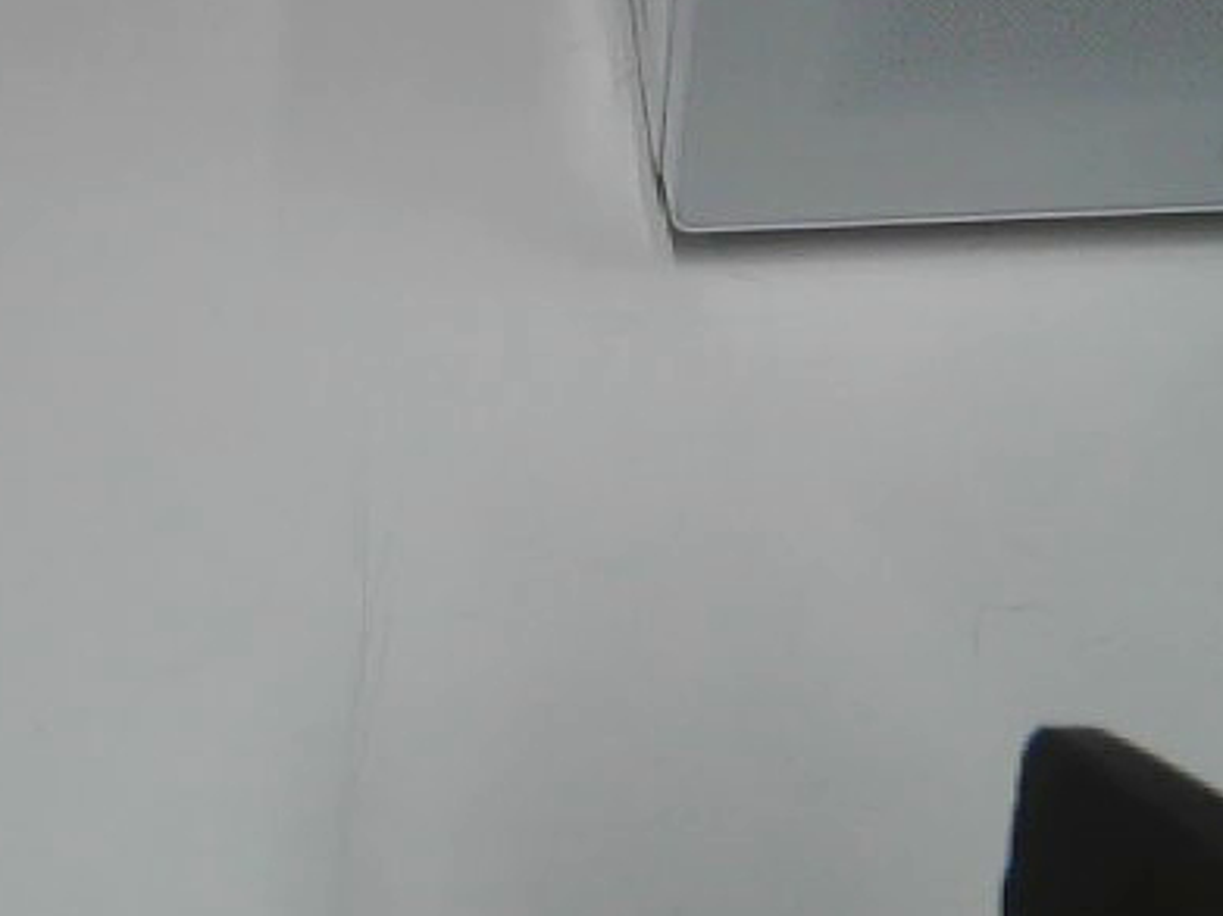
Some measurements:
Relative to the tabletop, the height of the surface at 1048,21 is 8.8cm.
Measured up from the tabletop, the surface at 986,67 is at 7.3cm.
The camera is 36.6cm above the tabletop.
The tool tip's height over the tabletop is 25.4cm.
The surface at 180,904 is 0.0cm above the tabletop.
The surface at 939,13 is 9.5cm above the tabletop.
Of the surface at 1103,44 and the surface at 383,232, the surface at 383,232 is lower.
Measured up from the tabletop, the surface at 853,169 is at 3.8cm.
